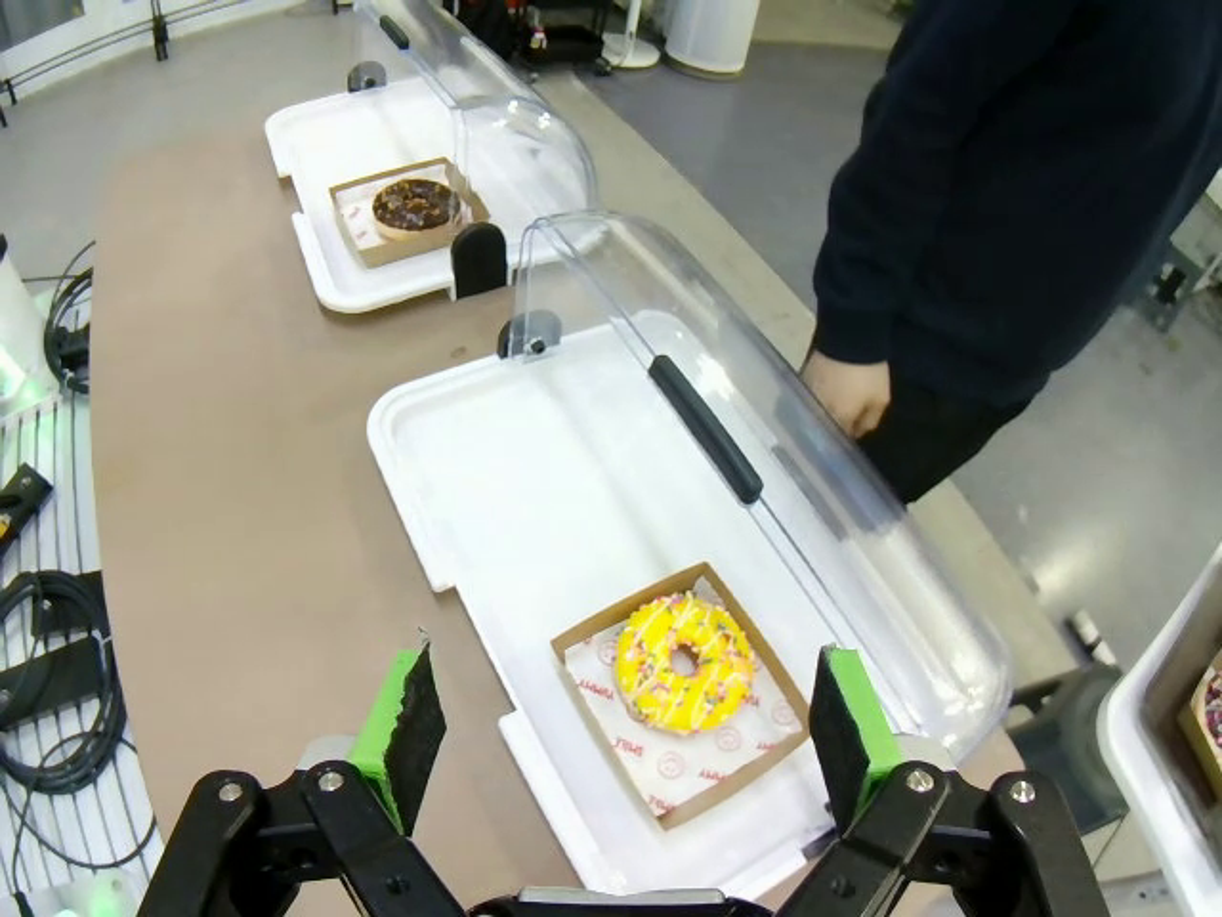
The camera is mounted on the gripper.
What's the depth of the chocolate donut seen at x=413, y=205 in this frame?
Close to 67.0 cm.
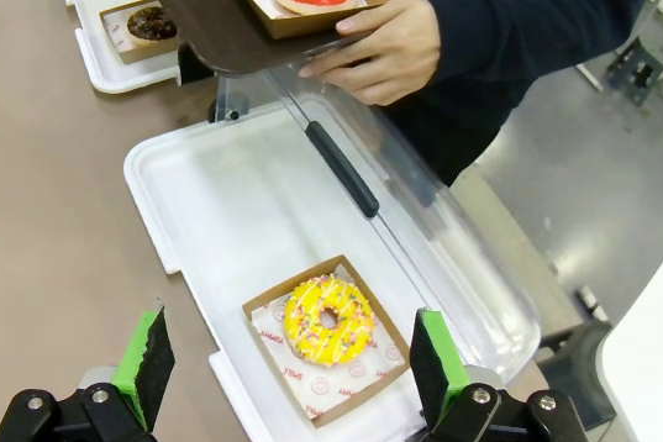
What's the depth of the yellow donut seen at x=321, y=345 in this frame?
Close to 42.6 cm.
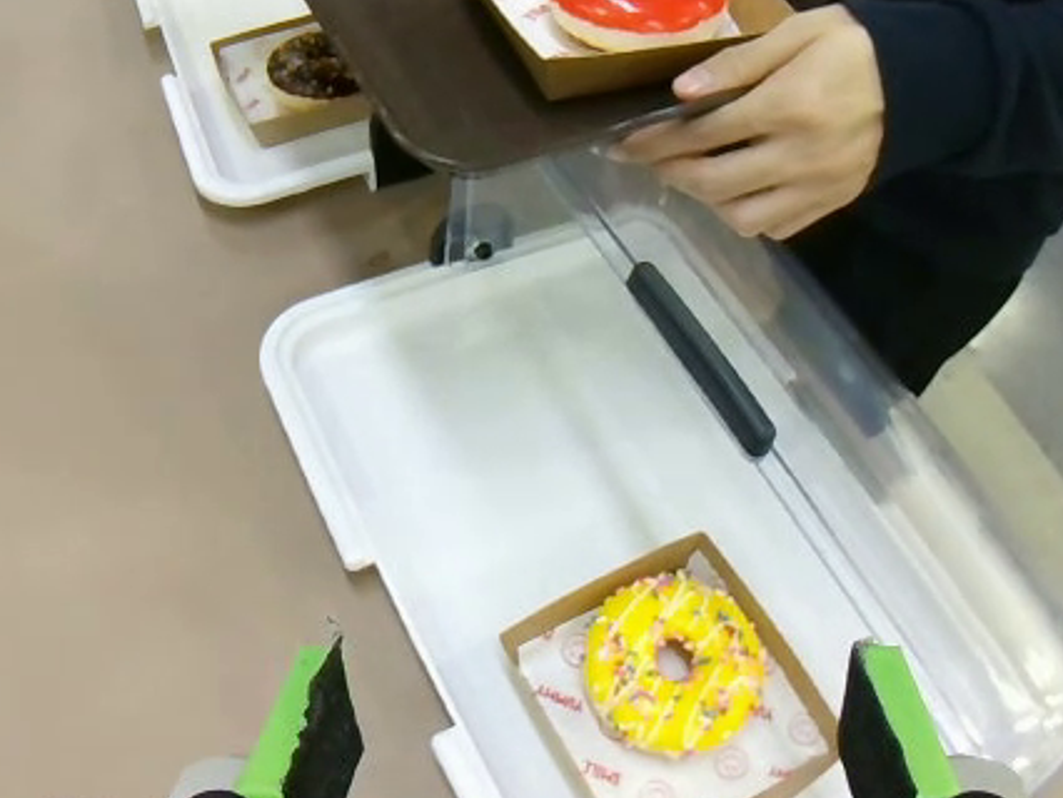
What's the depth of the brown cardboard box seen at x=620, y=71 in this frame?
Close to 38.4 cm.
